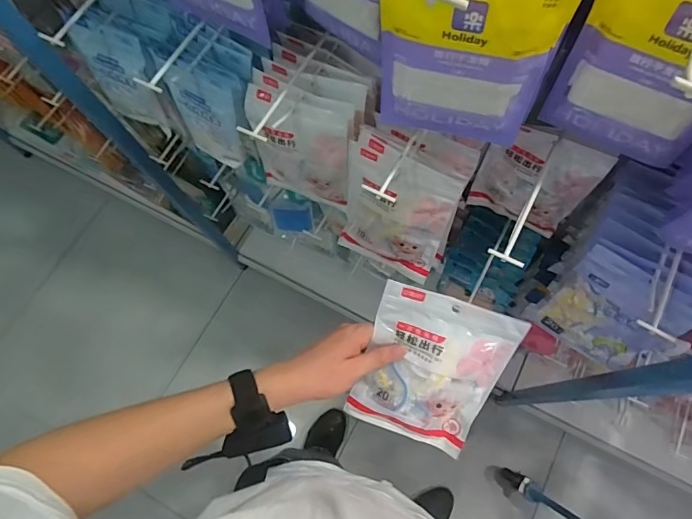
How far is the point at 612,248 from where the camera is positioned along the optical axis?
0.549 metres

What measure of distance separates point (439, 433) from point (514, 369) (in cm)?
92.5

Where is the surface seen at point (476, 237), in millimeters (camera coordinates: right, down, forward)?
(254, -42, 866)

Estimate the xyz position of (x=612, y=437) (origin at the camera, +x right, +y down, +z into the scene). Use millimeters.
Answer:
(819, 550, 1338)

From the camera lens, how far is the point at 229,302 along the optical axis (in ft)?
5.587

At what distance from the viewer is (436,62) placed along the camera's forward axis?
0.403 metres

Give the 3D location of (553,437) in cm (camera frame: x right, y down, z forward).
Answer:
(68.8, 58.9, 145.8)

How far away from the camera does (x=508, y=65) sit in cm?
38.2

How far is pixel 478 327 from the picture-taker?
0.487m

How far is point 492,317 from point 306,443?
3.907 ft

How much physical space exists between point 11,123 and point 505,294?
1958 mm

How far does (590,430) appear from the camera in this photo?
4.483ft

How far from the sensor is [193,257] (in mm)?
1773

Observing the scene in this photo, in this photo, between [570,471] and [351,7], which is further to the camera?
[570,471]

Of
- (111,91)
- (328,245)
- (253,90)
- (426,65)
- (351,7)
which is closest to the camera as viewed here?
(426,65)

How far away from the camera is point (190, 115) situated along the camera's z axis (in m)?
0.755

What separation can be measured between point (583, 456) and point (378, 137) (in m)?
1.361

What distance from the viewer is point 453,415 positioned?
0.558 meters

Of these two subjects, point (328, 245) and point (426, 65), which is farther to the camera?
point (328, 245)

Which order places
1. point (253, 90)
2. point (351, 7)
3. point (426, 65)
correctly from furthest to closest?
point (253, 90) > point (351, 7) > point (426, 65)

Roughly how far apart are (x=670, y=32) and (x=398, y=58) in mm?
225

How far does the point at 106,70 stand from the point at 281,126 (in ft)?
1.072

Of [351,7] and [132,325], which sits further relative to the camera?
[132,325]
